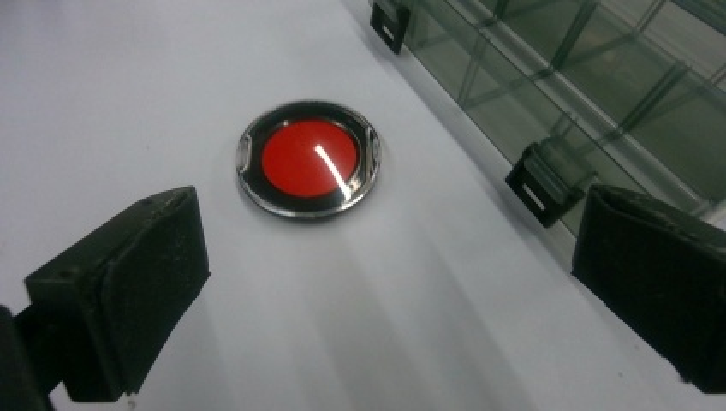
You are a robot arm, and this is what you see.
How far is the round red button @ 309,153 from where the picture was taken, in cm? About 16.0 cm.
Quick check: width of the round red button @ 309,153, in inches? About 1.6 in.
